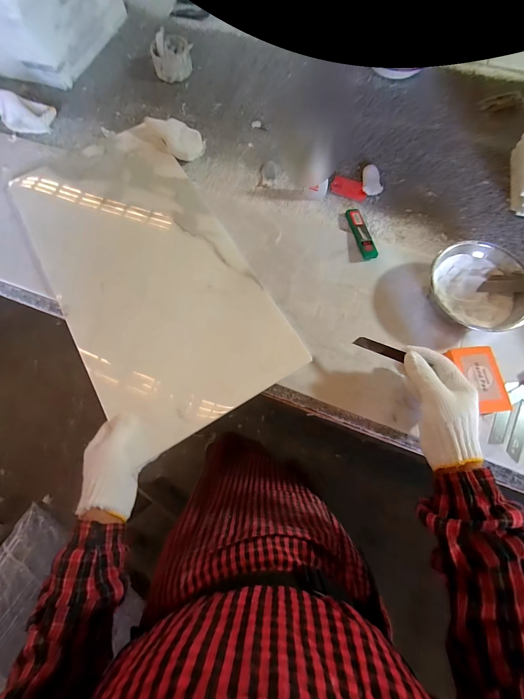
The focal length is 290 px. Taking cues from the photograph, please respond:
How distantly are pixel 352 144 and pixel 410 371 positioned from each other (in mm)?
516

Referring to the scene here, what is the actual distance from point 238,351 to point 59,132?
24.52 inches

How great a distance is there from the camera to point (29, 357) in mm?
1313

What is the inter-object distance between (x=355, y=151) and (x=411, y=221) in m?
0.20

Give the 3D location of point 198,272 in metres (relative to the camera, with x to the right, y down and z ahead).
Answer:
(-0.108, -0.131, 0.488)

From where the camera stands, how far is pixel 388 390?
0.43 m

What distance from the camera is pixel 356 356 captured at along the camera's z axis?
17.39 inches

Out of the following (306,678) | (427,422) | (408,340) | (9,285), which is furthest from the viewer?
(9,285)

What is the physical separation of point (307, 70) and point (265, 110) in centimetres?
15.0

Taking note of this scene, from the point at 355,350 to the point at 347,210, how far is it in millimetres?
273

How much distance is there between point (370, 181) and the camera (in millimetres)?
548

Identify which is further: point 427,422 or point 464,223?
point 464,223

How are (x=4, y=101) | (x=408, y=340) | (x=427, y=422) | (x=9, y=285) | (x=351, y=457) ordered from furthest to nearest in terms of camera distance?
(x=351, y=457), (x=4, y=101), (x=9, y=285), (x=408, y=340), (x=427, y=422)

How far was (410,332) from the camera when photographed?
453mm

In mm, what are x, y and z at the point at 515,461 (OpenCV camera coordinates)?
(349, 155, 392)

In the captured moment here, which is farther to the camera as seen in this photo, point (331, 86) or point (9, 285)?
point (331, 86)

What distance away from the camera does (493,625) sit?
24.3 centimetres

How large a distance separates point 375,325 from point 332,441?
0.80 meters

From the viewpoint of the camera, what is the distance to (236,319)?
18.31 inches

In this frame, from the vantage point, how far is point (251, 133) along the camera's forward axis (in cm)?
60.9

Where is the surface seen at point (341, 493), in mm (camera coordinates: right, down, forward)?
(315, 573, 1136)

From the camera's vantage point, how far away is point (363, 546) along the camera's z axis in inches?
43.22
